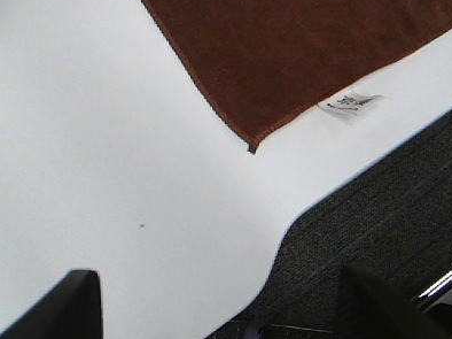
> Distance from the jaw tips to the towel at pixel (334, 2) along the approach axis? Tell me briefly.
Looks like 11.3 inches.
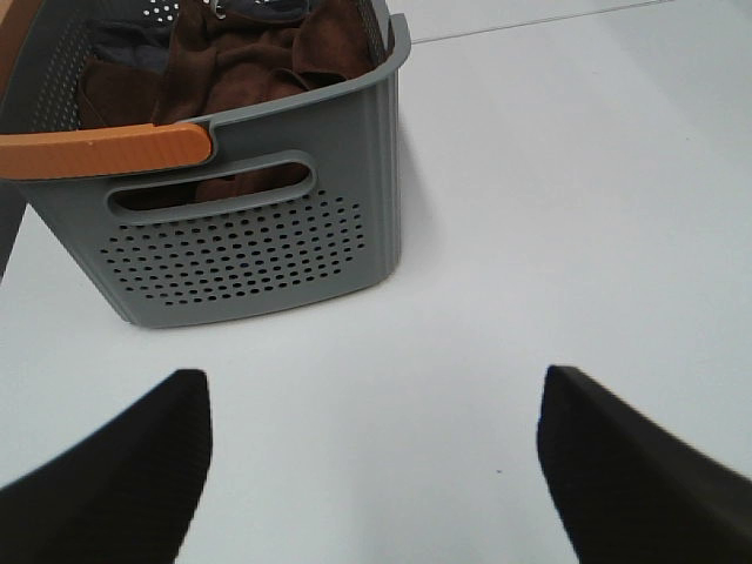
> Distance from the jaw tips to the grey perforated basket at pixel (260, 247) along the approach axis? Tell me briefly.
Looks like 10.3 inches.
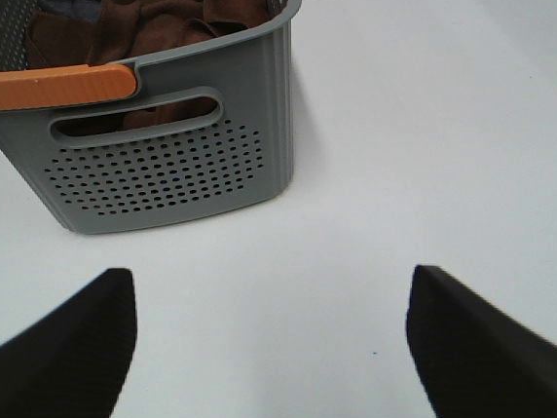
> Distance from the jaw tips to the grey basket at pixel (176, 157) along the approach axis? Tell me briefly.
Looks like 10.1 inches.
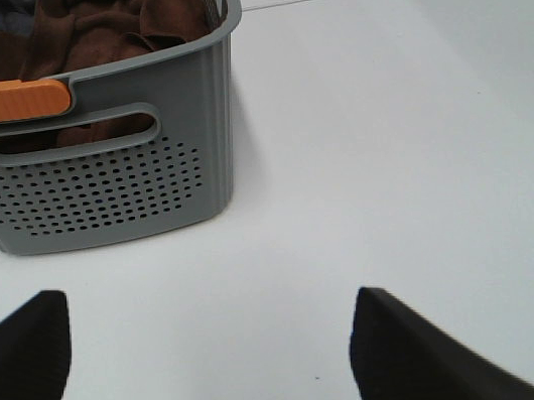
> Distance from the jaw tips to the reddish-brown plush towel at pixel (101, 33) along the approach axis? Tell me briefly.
Looks like 16.9 inches.
